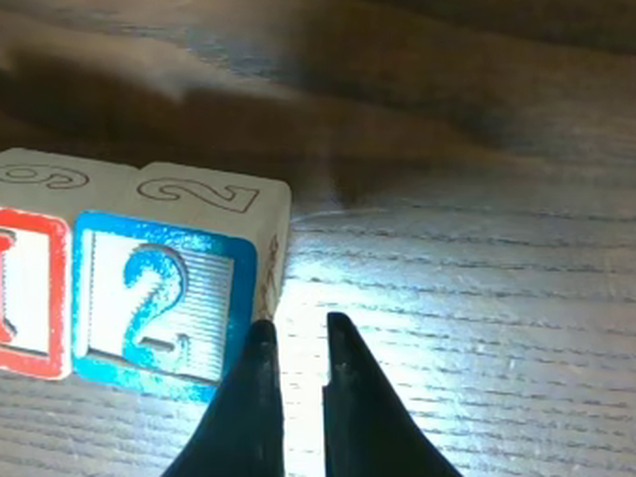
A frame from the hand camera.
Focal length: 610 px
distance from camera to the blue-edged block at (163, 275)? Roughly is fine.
4 inches
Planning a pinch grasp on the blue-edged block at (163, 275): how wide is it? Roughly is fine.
1 inch
